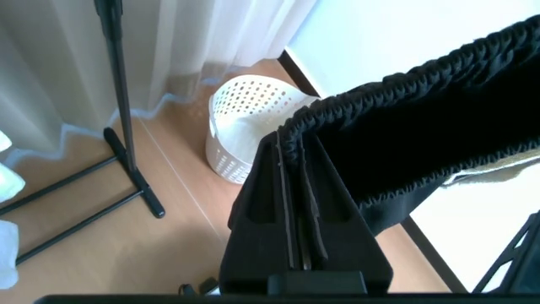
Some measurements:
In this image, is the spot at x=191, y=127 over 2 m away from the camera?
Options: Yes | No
No

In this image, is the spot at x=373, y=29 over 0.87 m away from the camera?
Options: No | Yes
Yes

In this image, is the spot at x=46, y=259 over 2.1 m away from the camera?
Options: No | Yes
No

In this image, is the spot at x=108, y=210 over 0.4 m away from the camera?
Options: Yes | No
Yes

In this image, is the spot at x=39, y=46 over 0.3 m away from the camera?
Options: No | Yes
Yes

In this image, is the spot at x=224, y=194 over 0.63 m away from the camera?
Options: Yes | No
Yes

